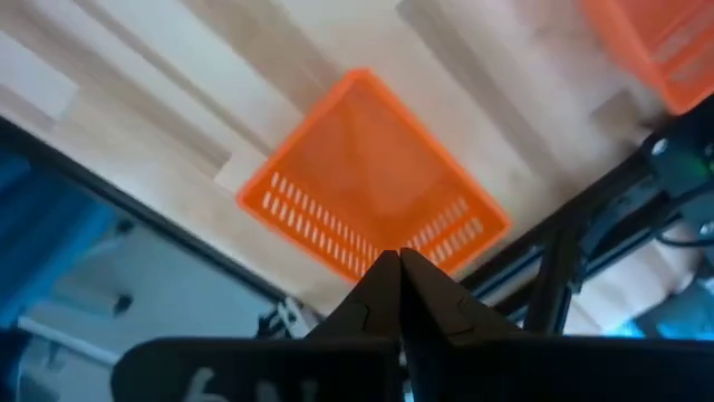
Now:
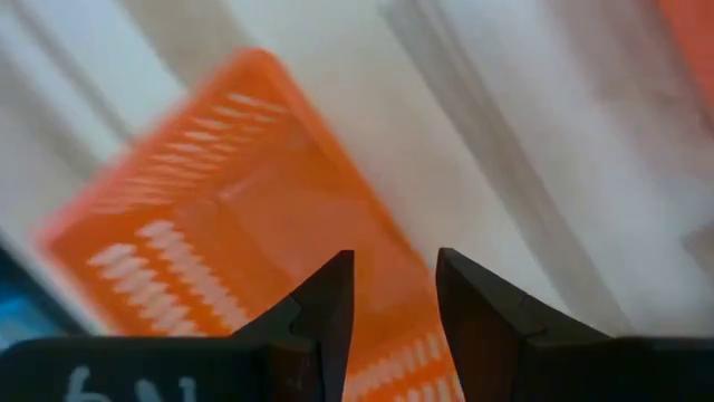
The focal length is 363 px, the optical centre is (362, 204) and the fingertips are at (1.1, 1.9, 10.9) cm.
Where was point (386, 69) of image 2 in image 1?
[401, 45]
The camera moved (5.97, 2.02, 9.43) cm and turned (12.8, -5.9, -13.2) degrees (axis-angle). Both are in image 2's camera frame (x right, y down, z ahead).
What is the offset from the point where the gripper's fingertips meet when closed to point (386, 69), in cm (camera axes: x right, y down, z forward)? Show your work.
Same point in image 1: (401, 45)
Lens distortion: small
Without the rotation = (401, 45) rotated by (-12.8, 5.9, 13.2) degrees = (460, 148)
Shift in y = 148 − 69 = 79 px
Pixels from centre = 148 − 204 = -56 px
Depth = (focal length × move down − pixels from centre × move ahead) / shift = (363 × 2.02 − (-56) × 9.43) / 79 = (733.26 − (-528.08)) / 79 = 1261.34 / 79 = 16.0 cm
Right of the camera = (x − centre x) × depth / focal length = (386 − 362) × 16.0 / 363 = 1.1 cm
Down from the camera = (y − centre y) × depth / focal length = (69 − 204) × 16.0 / 363 = -6.0 cm
From the fingertips = (right, down, depth) − fingertips = (1.1, -6.0, 16.0) − (1.1, 1.9, 10.9) = (0.0, -7.9, 5.1) cm
Between the fingers? no
